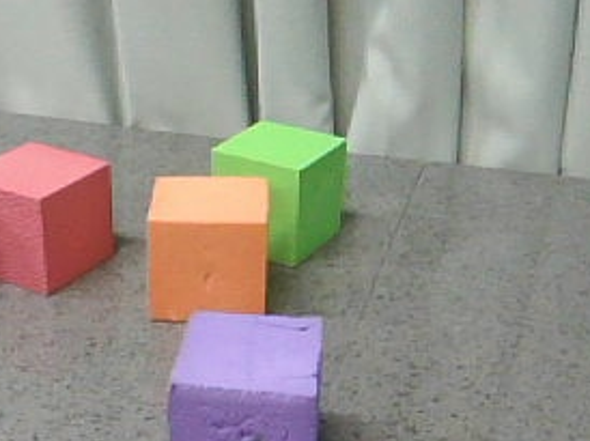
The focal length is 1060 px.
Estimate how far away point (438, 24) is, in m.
0.716
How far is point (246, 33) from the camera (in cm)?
77.3
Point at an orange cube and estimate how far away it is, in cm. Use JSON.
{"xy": [209, 222], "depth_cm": 53.7}
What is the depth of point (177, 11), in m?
0.765
